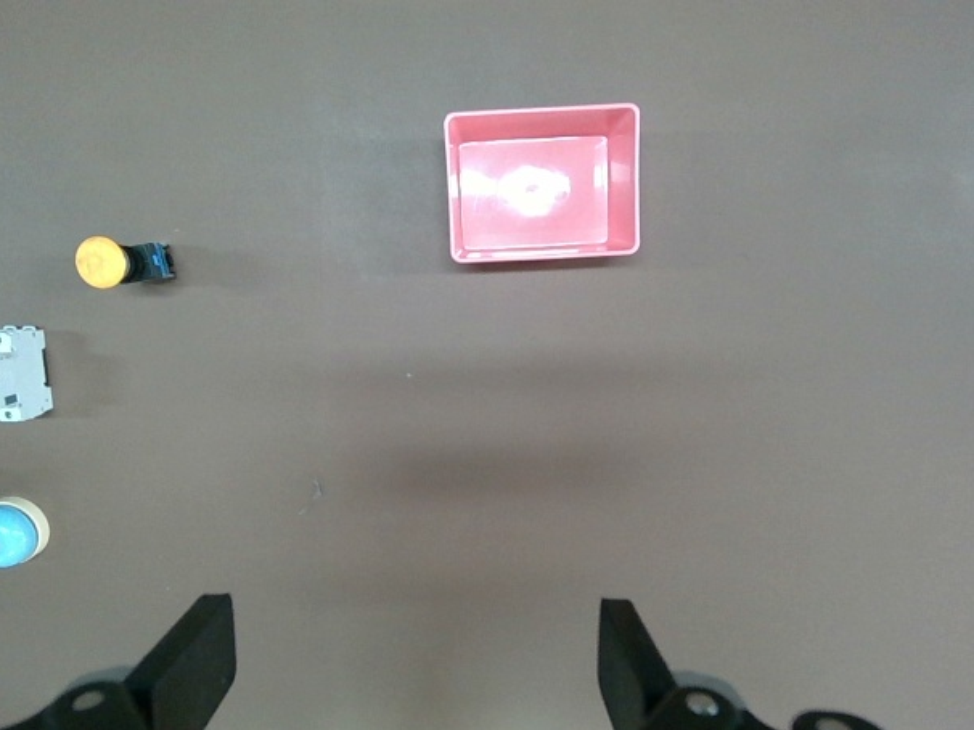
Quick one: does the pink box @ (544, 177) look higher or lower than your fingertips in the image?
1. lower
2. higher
2. higher
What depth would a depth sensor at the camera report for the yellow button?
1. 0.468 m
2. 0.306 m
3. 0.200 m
1. 0.468 m
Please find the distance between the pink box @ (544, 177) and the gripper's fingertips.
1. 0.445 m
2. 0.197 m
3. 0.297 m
1. 0.445 m
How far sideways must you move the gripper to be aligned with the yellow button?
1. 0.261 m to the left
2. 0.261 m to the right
1. 0.261 m to the left
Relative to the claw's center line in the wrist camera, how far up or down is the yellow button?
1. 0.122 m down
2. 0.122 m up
2. 0.122 m up
